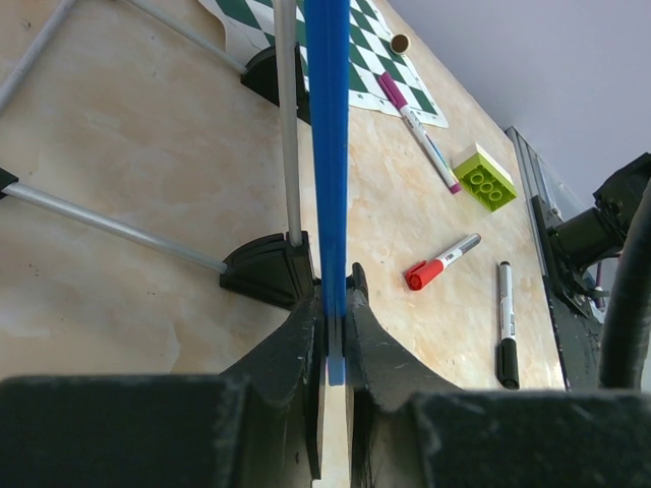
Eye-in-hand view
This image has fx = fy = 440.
Looking at the red-capped marker seen at <425, 269> and the silver rod seen at <18, 190>, the one further back is the red-capped marker.
The green brick seen at <485, 178> measures 0.040 metres across.
Of the black marker seen at <507, 351> and the green brick seen at <485, 178>, the one sitting further away is the green brick.
